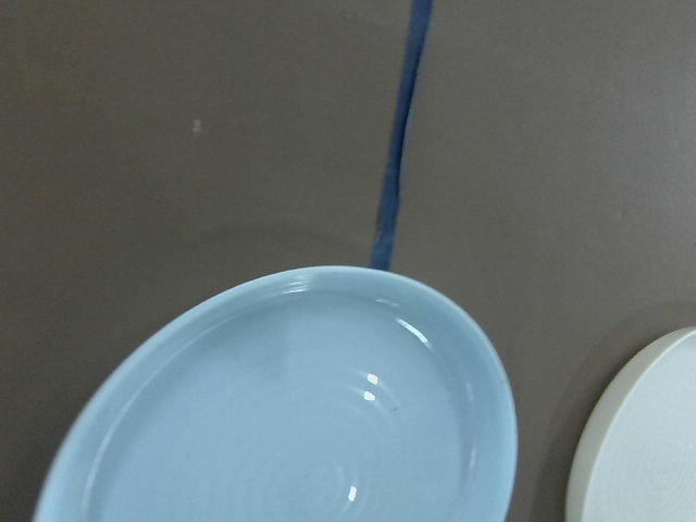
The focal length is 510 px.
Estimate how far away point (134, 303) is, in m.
0.176
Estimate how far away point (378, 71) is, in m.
0.203
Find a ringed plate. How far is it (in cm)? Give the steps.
Position in the image: (293, 424)
Opposite edges: (96, 394), (511, 394)
Span in the image = 511 - 96 = 415 px
Physical span ≈ 16.5 cm
Distance from the camera = focal length · physical span / span in the image = 510 · 16.5 / 415 = 20.3 cm
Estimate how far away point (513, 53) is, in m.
0.229
